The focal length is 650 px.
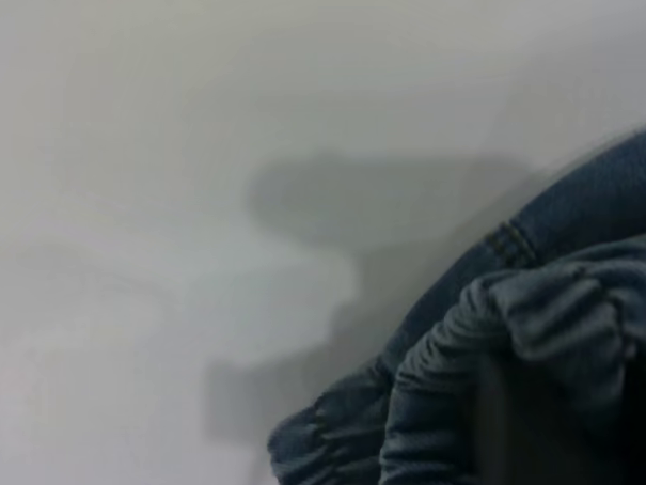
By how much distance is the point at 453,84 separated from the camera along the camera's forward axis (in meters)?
0.217

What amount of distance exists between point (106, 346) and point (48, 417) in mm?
30

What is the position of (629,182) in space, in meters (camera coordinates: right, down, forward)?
(0.086, -0.017, 0.186)

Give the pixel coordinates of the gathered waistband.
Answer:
[445,391]

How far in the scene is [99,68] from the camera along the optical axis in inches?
8.80

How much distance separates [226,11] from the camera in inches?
8.76

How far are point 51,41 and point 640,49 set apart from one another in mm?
195

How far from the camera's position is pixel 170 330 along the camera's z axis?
21.8 cm

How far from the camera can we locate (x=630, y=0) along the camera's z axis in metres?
0.216

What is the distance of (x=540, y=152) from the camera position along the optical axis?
8.45 inches

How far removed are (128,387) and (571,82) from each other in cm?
17.7

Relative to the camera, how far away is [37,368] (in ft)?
0.719

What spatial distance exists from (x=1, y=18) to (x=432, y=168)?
0.155m

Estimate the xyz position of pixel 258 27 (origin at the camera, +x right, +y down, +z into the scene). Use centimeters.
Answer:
(-2.1, -7.2, 22.2)

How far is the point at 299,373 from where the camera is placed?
0.215 m
